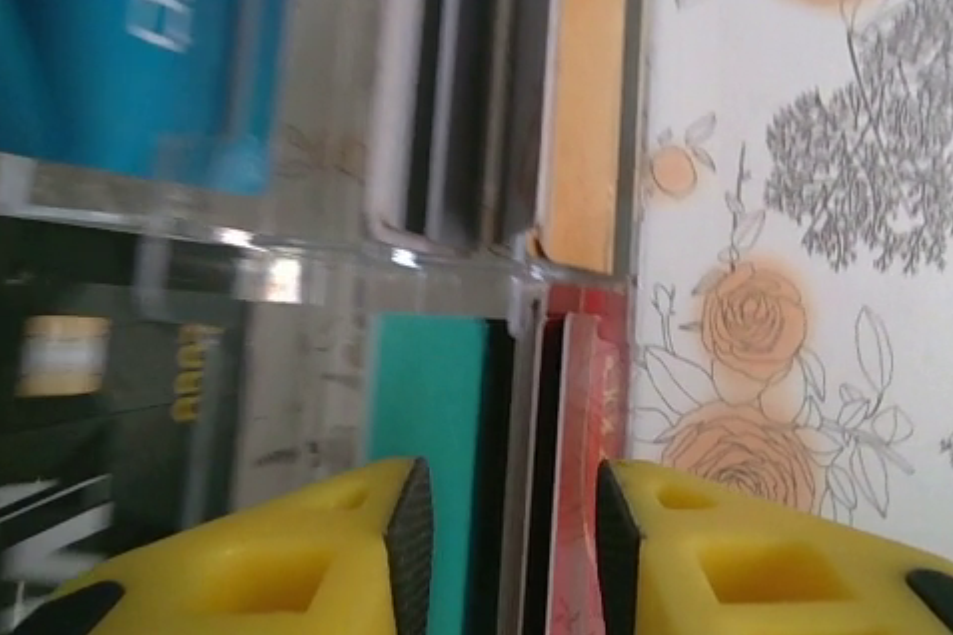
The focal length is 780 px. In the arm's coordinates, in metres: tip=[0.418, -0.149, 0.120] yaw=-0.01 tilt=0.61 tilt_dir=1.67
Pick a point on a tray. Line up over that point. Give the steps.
Tray: pixel (256, 268)
Where the gripper would land: (536, 442)
Offset right in the picture ≈ -0.044 m
Offset up in the picture ≈ 0.032 m
Picture right, in the arm's axes = (cos(yaw), sin(yaw)) = (cos(-0.01), sin(-0.01)) = (1.000, -0.010)
Picture up, in the arm's axes = (-sin(yaw), cos(yaw)) = (0.010, 1.000)
Move = offset right × picture right + offset up × picture up = -0.044 × (1.000, -0.010) + 0.032 × (0.010, 1.000) = (-0.044, 0.032) m
New position = tip + move = (0.418, -0.149) + (-0.044, 0.032) = (0.374, -0.117) m
Length of the move = √((-0.044)² + 0.032²) = 0.054 m
Lined up to begin with (within 0.02 m)? 0.054 ≥ 0.02, so no
